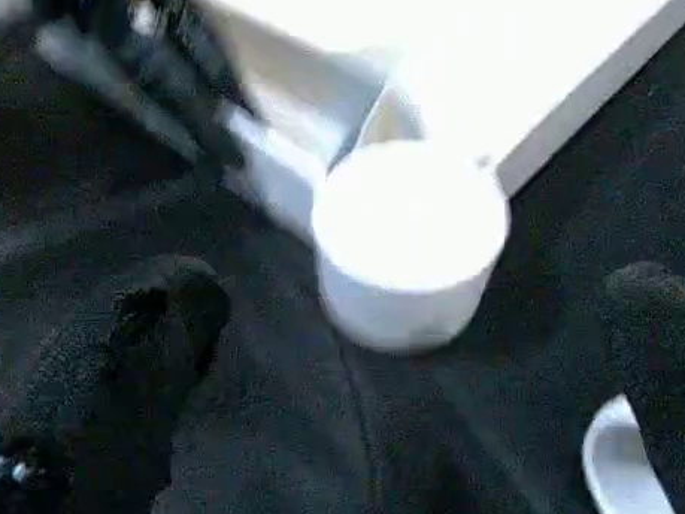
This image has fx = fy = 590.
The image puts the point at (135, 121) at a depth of 0.288 m.
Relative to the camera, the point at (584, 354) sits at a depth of 0.209 m.
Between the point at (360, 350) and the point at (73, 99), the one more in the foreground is the point at (360, 350).
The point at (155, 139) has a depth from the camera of 0.280 m.
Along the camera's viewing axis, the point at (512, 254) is 0.239 m out.
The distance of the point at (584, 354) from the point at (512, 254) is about 0.050 m.
